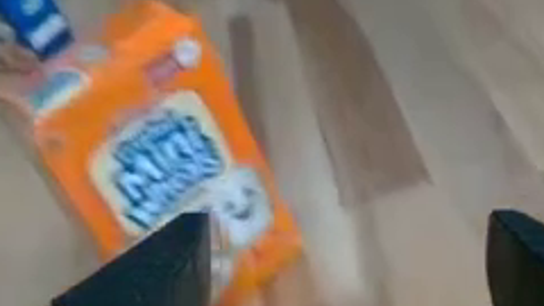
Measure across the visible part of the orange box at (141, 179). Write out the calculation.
True size ≈ 7.2 cm
Edges: (81, 216), (244, 118)
Apparent size = √((244 - 81)² + (216 - 118)²) = 190 px
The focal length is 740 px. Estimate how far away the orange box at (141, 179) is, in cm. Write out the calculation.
Distance from the camera = focal length · true size / apparent size = 740 · 7.2 / 190 = 28.0 cm
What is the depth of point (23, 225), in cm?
41.6
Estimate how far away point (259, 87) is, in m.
0.453
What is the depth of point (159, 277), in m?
0.082
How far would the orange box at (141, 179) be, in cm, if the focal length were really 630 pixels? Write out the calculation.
Distance from the camera = focal length · true size / apparent size = 630 · 7.2 / 190 = 23.9 cm
